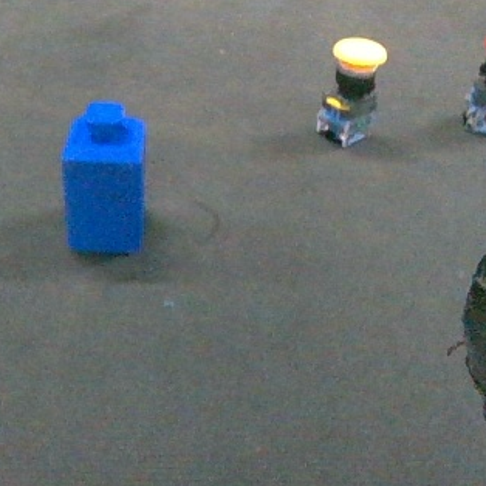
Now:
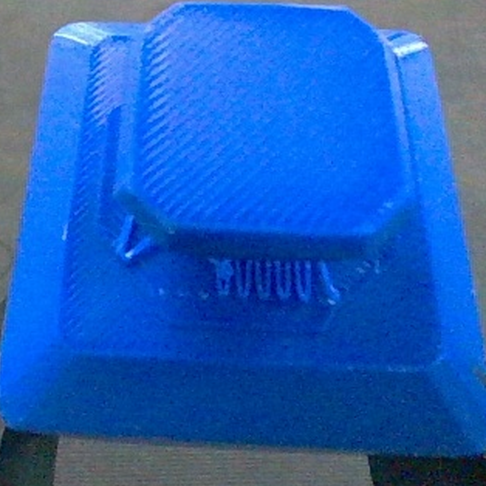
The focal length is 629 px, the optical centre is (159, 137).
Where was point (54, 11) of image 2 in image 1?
[186, 3]
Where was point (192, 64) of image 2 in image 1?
moved
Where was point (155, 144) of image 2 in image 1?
moved
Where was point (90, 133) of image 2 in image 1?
moved
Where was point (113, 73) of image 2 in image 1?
moved
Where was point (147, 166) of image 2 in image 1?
moved
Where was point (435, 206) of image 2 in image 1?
moved
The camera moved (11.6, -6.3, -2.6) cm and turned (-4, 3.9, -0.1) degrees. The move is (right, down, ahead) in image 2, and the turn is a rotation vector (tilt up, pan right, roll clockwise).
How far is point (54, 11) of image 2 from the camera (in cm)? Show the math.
Match in image 1: (186, 3)
Lens distortion: small
Without the rotation = (186, 3) rotated by (4, -3.9, 0.1) degrees = (144, -44)
Shift in x = 144 - 54 = 90 px
Pixels from centre = 144 - 159 = -15 px
Depth = (focal length × move right - pixels from centre × move ahead) / shift = (629 × 11.6 - (-15) × (-2.6)) / 90 = (7296.4 - 39) / 90 = 7257.4 / 90 = 80.6 cm
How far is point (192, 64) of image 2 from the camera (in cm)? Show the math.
Match in image 1: it moved, so can't triangulate
Estimated depth ≈ 7.0 cm
